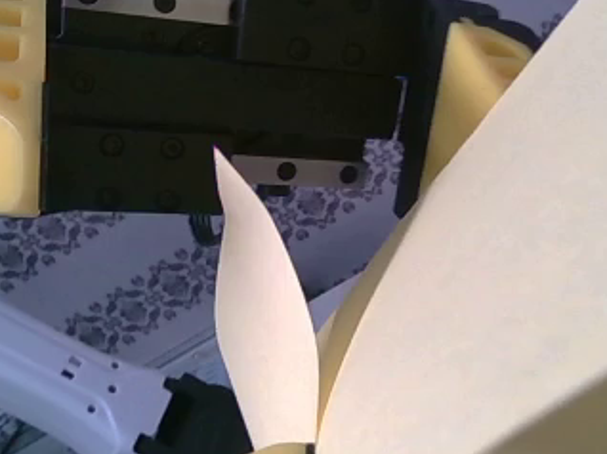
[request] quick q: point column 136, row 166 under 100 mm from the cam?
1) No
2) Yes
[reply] 1) No
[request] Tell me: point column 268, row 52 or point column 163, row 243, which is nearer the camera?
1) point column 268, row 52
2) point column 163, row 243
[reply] 1) point column 268, row 52
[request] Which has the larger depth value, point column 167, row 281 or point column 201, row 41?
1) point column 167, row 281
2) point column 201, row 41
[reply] 1) point column 167, row 281
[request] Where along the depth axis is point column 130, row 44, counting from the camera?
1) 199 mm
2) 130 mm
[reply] 1) 199 mm
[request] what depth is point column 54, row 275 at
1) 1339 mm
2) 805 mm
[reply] 2) 805 mm
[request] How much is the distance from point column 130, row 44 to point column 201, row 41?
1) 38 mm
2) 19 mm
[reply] 2) 19 mm
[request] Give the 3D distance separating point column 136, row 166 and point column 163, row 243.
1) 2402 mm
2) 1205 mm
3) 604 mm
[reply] 3) 604 mm
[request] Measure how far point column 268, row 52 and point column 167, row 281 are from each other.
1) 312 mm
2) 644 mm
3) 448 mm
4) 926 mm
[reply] 2) 644 mm
